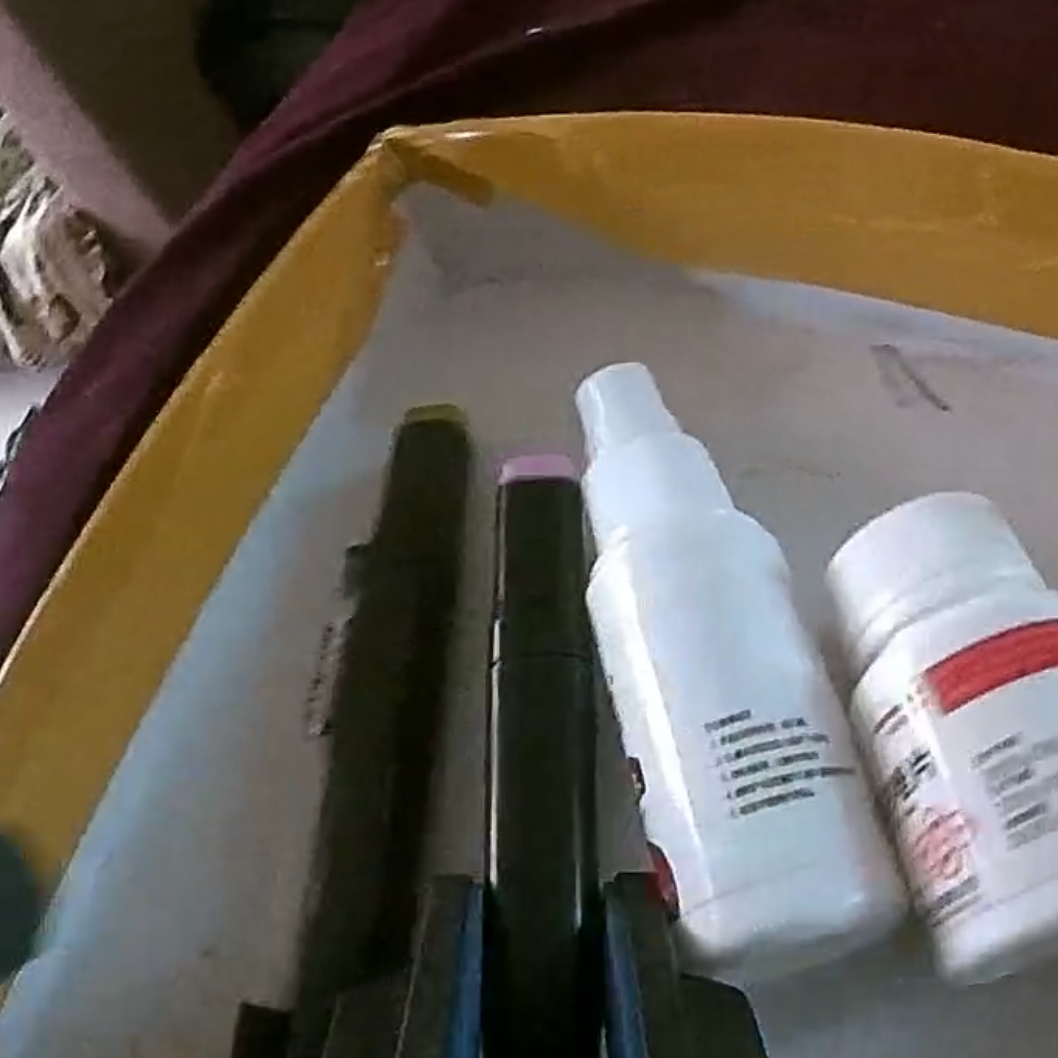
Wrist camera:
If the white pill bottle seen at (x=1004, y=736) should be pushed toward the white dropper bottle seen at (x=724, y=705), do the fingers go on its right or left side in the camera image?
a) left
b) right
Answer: b) right
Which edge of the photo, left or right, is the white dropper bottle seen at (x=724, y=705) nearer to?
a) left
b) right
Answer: b) right
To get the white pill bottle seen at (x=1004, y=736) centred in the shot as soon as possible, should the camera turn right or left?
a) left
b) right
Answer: b) right
